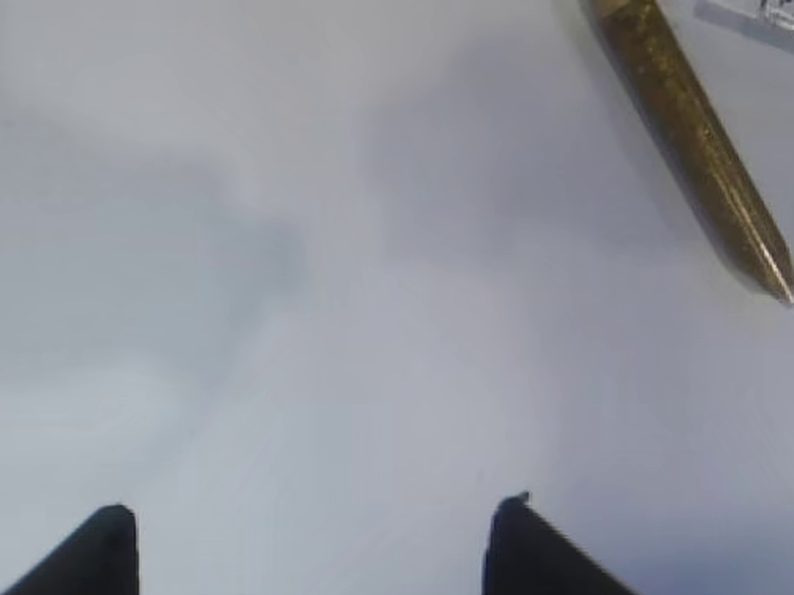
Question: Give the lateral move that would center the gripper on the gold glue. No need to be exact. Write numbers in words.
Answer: right by eleven centimetres

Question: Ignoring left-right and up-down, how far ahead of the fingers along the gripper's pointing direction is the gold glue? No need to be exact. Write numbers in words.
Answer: twelve centimetres

